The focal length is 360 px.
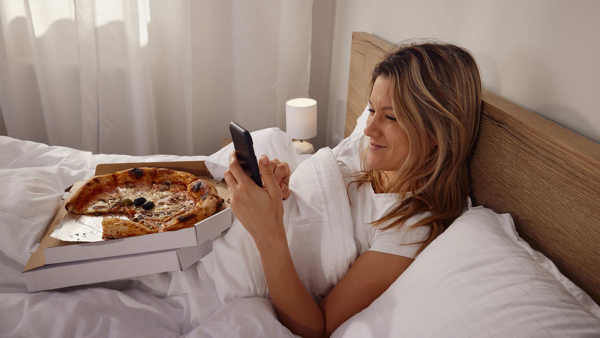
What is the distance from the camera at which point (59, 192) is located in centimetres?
116

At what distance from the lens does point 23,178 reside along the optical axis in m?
1.07

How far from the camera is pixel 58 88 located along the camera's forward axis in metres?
2.17

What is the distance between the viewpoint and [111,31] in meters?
2.08

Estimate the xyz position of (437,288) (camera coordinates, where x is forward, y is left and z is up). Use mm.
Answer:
(653, -248, -215)

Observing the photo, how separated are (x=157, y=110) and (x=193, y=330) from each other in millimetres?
1942

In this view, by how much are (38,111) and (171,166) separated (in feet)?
5.23

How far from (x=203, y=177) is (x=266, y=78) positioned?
125cm

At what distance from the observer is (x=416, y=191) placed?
0.92 meters

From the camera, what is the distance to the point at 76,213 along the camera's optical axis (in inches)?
37.8

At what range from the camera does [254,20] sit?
2.20 metres

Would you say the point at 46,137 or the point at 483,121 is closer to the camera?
the point at 483,121

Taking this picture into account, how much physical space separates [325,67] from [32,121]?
1.89 meters

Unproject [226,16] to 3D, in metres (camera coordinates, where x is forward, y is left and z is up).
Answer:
(2.26, 0.46, 0.95)

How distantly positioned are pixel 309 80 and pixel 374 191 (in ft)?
5.24

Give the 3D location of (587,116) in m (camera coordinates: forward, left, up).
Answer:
(0.69, -0.54, 0.10)

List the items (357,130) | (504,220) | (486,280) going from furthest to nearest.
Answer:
(357,130), (504,220), (486,280)

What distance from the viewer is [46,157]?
4.62ft

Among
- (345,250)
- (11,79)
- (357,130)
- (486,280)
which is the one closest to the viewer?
(486,280)

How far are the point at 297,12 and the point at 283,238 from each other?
172cm

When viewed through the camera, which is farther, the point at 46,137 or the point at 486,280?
the point at 46,137

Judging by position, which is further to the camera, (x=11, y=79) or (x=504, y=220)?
(x=11, y=79)

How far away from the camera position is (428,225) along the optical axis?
2.82 ft
